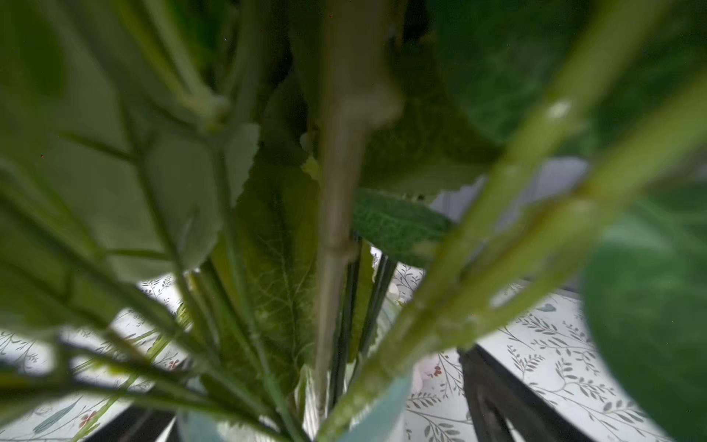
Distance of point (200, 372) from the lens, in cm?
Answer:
Approx. 7.5 centimeters
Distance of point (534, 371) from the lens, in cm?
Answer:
Approx. 26.2 centimeters
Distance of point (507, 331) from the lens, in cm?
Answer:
Approx. 30.6 centimeters
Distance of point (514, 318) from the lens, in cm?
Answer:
Approx. 5.7 centimeters
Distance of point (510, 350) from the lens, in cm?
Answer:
Approx. 28.4 centimeters
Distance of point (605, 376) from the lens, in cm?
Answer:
Approx. 25.4 centimeters
